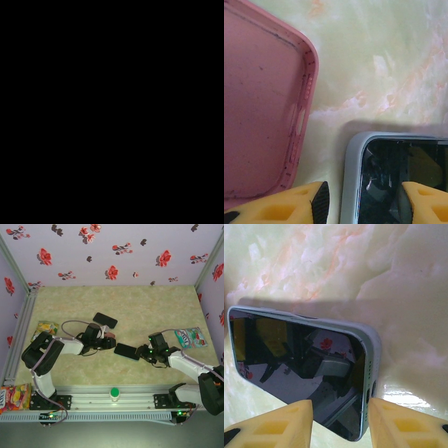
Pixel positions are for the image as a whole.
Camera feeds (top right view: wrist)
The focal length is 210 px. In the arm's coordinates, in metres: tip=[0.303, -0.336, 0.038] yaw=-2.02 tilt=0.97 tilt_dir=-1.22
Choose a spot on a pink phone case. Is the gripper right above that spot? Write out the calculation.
Pink phone case: pixel (239, 108)
Spot straight below the gripper: (331, 172)
Gap right in the picture: about -0.047 m
Gap up in the picture: about 0.029 m
Picture right, in the arm's axes = (cos(yaw), sin(yaw)) = (cos(-2.02), sin(-2.02)) = (-0.434, -0.901)
Picture up, in the arm's axes = (-sin(yaw), cos(yaw)) = (0.901, -0.434)
Move = gap right * picture right + gap up * picture up = -0.047 * (-0.434, -0.901) + 0.029 * (0.901, -0.434) = (0.047, 0.030) m
Target = tip + move = (0.303, -0.336) + (0.047, 0.030) = (0.350, -0.306) m
Distance to move = sqrt(0.047^2 + 0.030^2) = 0.056 m
Lined up (within 0.02 m)? 0.056 >= 0.02, so no
